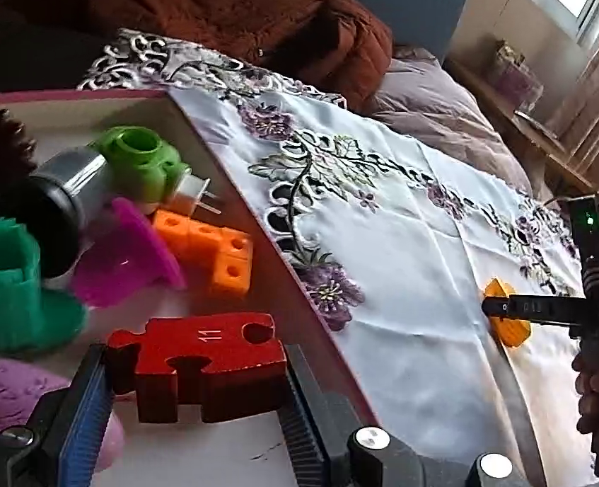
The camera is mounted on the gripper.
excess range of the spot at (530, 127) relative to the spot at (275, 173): 32.6 in
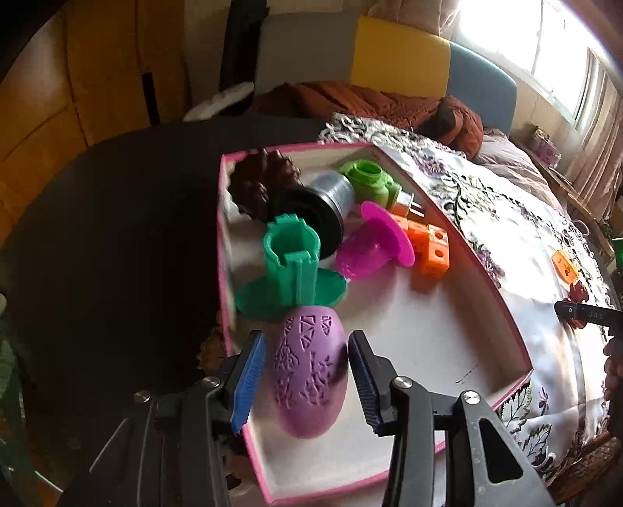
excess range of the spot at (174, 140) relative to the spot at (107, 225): 5.1 in
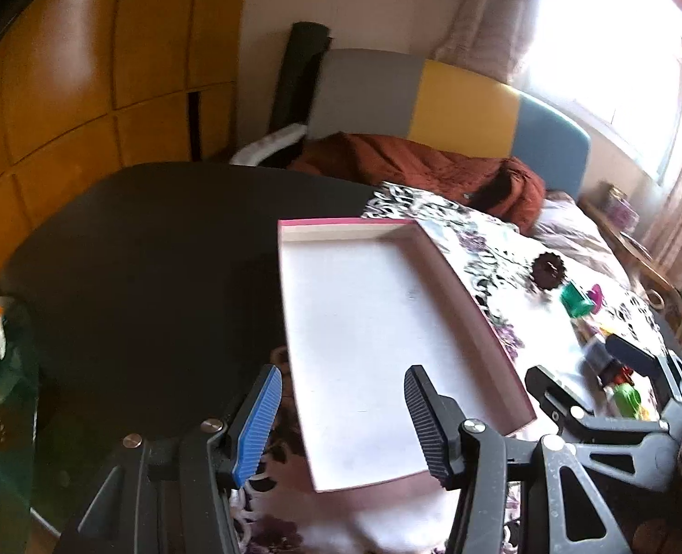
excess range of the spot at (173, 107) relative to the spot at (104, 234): 17.8 in
